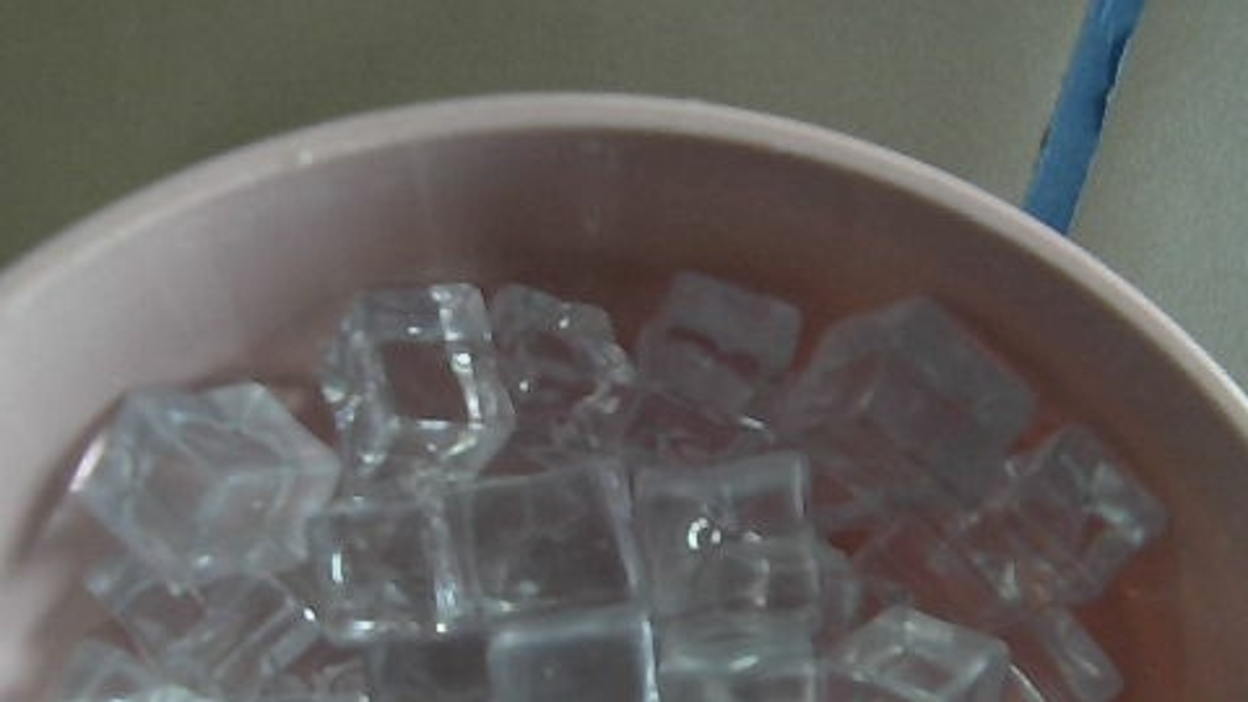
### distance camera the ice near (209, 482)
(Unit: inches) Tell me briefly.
From the lens, the ice near (209, 482) is about 6.3 in away.

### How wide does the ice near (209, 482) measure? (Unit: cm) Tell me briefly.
In reality, the ice near (209, 482) is 3.1 cm wide.

